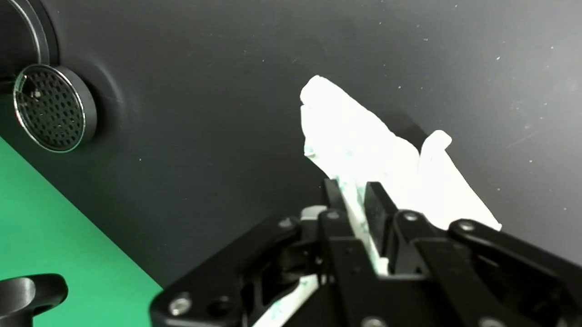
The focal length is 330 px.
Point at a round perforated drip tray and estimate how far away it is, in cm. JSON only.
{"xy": [53, 99], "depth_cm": 34.6}
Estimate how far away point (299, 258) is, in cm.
12.0
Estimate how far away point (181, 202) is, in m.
0.380
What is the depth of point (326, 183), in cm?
16.0
